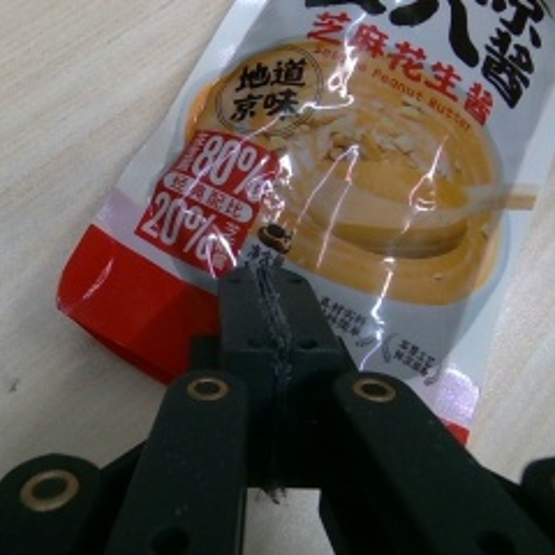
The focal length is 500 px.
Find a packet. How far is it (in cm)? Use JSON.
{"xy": [343, 163], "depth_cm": 10.6}
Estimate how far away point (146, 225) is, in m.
0.109
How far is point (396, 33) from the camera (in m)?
0.113
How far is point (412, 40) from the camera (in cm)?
11.3
